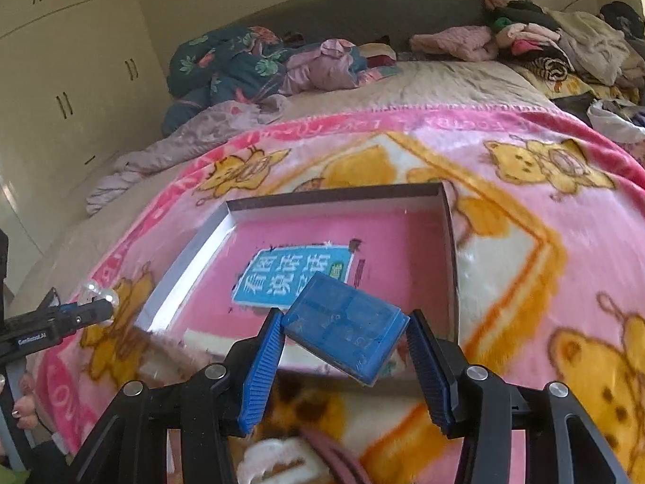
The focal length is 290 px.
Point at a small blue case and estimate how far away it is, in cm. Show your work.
Pixel: (347, 327)
Edge pixels: (323, 359), (362, 291)
Size in pixels = sqrt((362 - 323)^2 + (359 - 291)^2) = 78 px
Real size: about 2.9 cm
Distance = focal length * real size / size in pixels = 290 * 2.9 / 78 = 10.8 cm
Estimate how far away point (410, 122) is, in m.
0.579
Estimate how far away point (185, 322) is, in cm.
27.8
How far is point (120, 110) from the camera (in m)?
1.751
